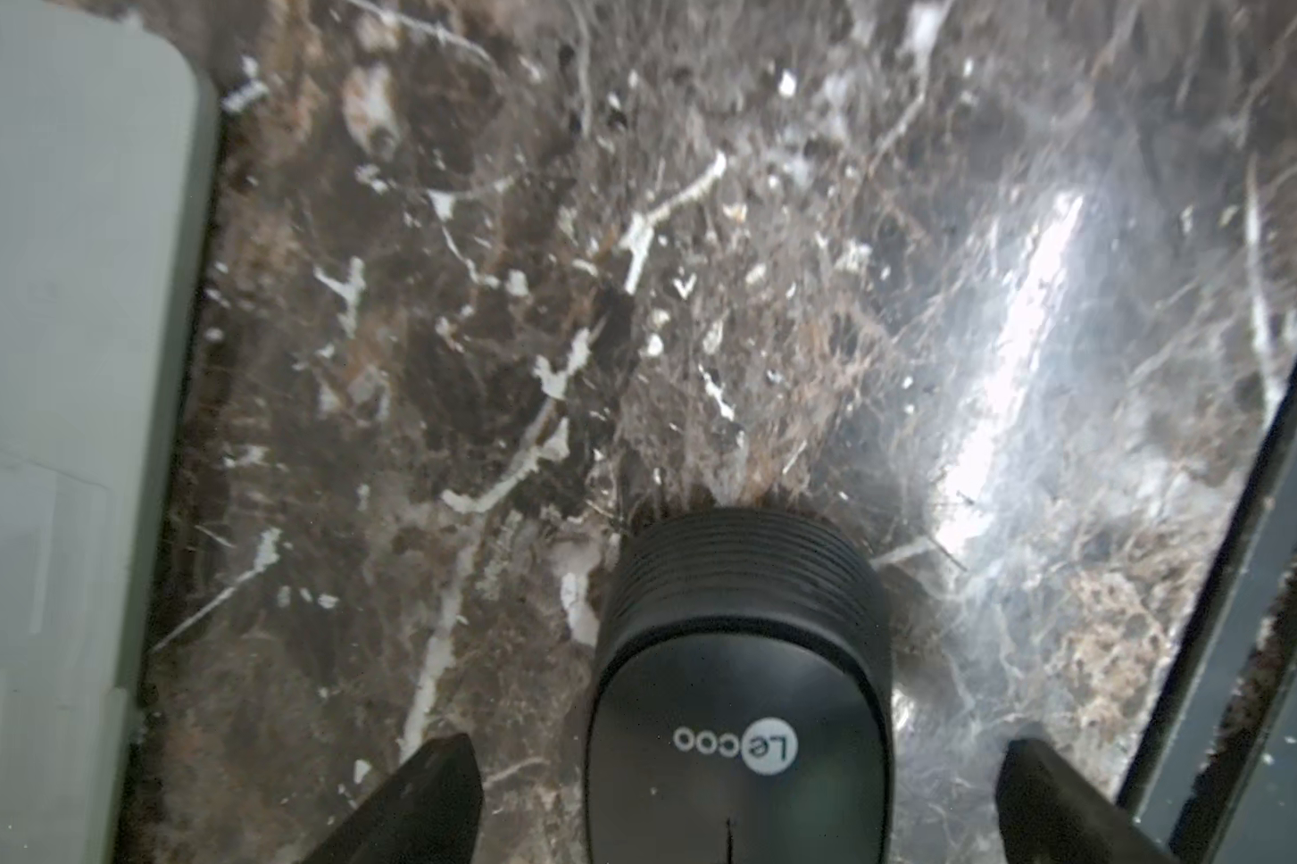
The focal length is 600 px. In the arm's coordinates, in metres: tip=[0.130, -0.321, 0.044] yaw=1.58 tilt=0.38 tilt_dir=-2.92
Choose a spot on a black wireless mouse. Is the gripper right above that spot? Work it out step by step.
Black wireless mouse: at (738, 731)
Going straight down, the gripper lands at: (739, 742)
Offset right in the image ≈ 0.000 m
Offset up in the image ≈ 0.002 m
Image right, in the arm's axes = (cos(yaw), sin(yaw)) = (cos(1.58), sin(1.58)) = (-0.009, 1.000)
Image up, in the arm's axes = (-sin(yaw), cos(yaw)) = (-1.000, -0.009)
Move = offset right × image right + offset up × image up = 0.000 × (-0.009, 1.000) + 0.002 × (-1.000, -0.009) = (-0.002, 0.000) m
Goal = tip + move = (0.130, -0.321) + (-0.002, 0.000) = (0.128, -0.321) m
Length of the move = √((-0.002)² + 0.000²) = 0.002 m
Lined up (within 0.02 m)? 0.002 < 0.02, so yes
